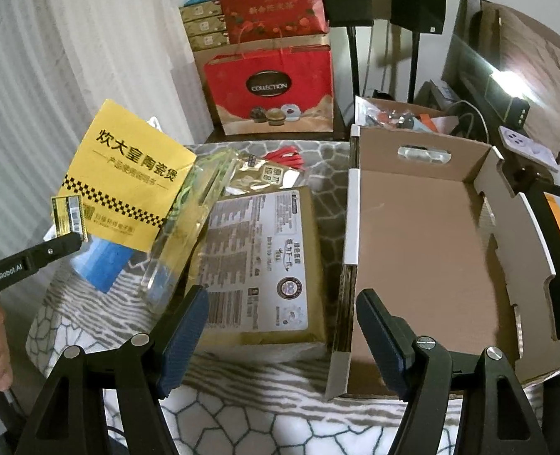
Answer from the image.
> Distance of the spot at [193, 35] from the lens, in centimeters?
56.3 cm
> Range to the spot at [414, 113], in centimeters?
63.7 cm
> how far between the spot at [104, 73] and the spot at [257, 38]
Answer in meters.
0.416 m
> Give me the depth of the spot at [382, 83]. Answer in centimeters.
90.2 cm
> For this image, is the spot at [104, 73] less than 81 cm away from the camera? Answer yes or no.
yes
